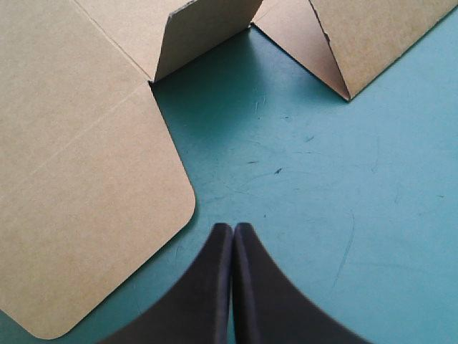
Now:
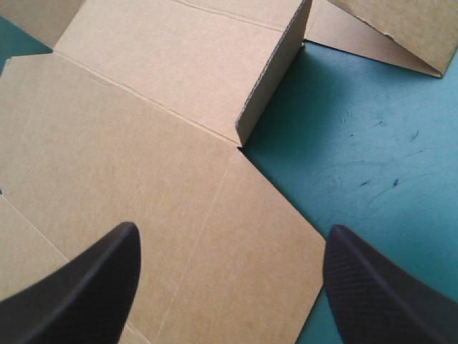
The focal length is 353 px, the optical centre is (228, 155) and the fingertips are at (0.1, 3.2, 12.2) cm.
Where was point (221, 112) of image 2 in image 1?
[147, 44]
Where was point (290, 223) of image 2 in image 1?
[168, 170]
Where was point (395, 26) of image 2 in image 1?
[335, 32]
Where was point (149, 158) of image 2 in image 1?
[41, 55]
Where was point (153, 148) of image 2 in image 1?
[52, 47]
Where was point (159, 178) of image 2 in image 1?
[43, 79]
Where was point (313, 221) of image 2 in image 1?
[192, 178]
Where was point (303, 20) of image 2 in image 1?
out of view
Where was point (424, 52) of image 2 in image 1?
[345, 69]
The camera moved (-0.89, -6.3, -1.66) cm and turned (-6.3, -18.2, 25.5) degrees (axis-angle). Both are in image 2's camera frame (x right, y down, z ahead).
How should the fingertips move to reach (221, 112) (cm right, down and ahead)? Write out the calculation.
Same point in image 1: (147, 44)
Lens distortion: small
With the camera's turn undone = (147, 44) rotated by (6.3, 18.2, -25.5) degrees = (208, 28)
Disparity in y = 28 - 112 = -84 px
Pixels from centre = 28 - 155 = -127 px
Depth = (focal length * move down - pixels from centre * move ahead) / disparity = (353 * (-6.3) - (-127) * (-1.66)) / (-84) = (-2223.9 - 210.82) / (-84) = -2434.72 / (-84) = 29.0 cm
Right of the camera = (x - centre x) * depth / focal length = (221 - 228) * 29.0 / 353 = -0.6 cm
Down from the camera = (y - centre y) * depth / focal length = (112 - 155) * 29.0 / 353 = -3.5 cm
Offset = (right, down, depth) - fingertips = (-0.6, -3.5, 29.0) - (0.1, 3.2, 12.2) = (-0.7, -6.7, 16.8) cm
Between the fingers? no
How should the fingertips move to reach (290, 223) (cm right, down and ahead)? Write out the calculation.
Same point in image 1: (168, 170)
Lens distortion: small
With the camera's turn undone = (168, 170) rotated by (6.3, 18.2, -25.5) degrees = (281, 132)
Disparity in y = 132 - 223 = -91 px
Pixels from centre = 132 - 155 = -23 px
Depth = (focal length * move down - pixels from centre * move ahead) / disparity = (353 * (-6.3) - (-23) * (-1.66)) / (-91) = (-2223.9 - 38.18) / (-91) = -2262.08 / (-91) = 24.9 cm
Right of the camera = (x - centre x) * depth / focal length = (290 - 228) * 24.9 / 353 = 4.4 cm
Down from the camera = (y - centre y) * depth / focal length = (223 - 155) * 24.9 / 353 = 4.8 cm
Offset = (right, down, depth) - fingertips = (4.4, 4.8, 24.9) - (0.1, 3.2, 12.2) = (4.3, 1.6, 12.7) cm
Between the fingers? no
